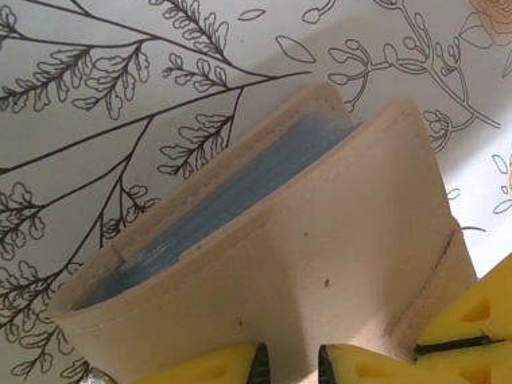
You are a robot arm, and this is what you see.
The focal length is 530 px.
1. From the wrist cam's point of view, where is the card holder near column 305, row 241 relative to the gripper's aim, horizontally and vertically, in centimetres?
0.2 cm right, then 2.1 cm up
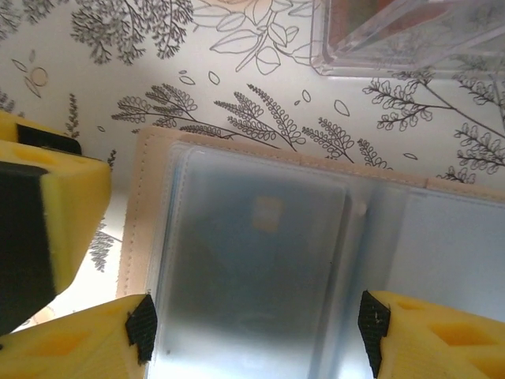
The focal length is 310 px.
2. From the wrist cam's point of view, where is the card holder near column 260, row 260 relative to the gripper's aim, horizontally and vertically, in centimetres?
0.1 cm right, then 0.6 cm up
